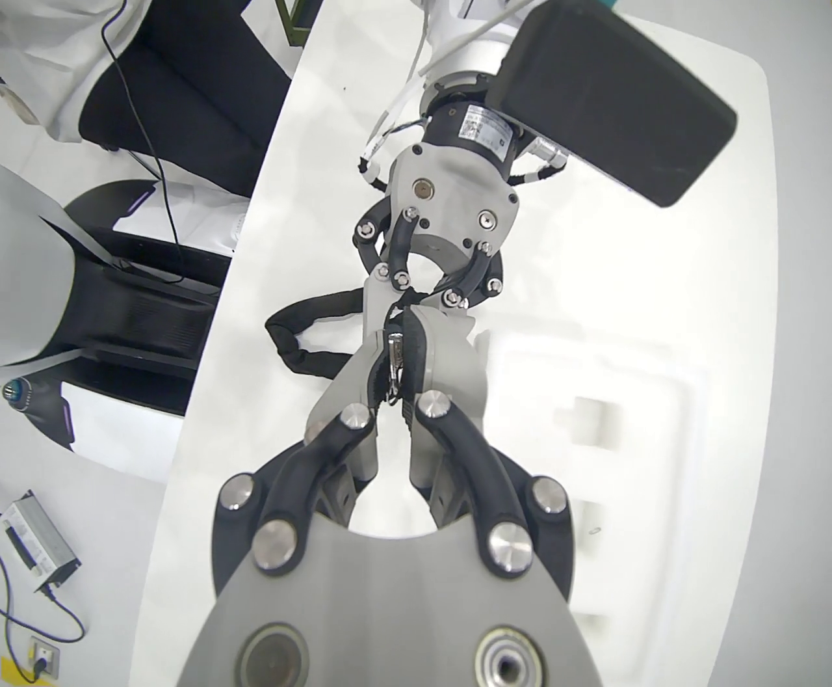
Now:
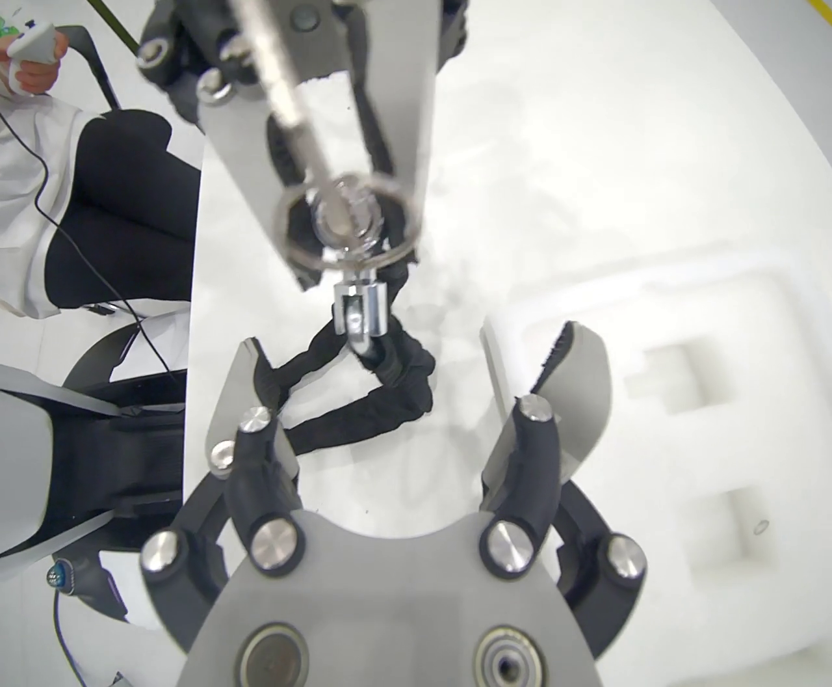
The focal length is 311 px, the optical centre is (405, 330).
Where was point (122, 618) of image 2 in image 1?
[66, 445]
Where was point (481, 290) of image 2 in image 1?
[489, 305]
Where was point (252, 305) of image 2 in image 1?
[303, 236]
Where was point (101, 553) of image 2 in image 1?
[64, 383]
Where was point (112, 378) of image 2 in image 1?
[115, 228]
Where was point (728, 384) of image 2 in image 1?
[617, 439]
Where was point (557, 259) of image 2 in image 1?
[551, 307]
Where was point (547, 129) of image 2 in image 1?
[593, 200]
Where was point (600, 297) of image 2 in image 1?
[567, 351]
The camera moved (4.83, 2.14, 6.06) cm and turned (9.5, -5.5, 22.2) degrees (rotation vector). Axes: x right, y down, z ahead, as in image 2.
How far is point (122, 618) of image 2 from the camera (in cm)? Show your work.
Same point in image 1: (66, 445)
Lens distortion: too large to triangulate
Depth by eye ≈ 47.9 cm
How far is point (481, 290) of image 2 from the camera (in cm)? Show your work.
Same point in image 1: (489, 305)
Lens distortion: small
Corrected for the turn = (489, 305) rotated by (-9.5, 5.5, -22.2) degrees = (514, 319)
Disparity in x = 514 - 481 = 33 px
Pixels from centre = 514 - 405 = 109 px
Depth = (focal length * move right - pixels from centre * move ahead) / disparity = (311 * 4.83 - 109 * 6.06) / 33 = (1502.13 - 660.54) / 33 = 841.59 / 33 = 25.5 cm
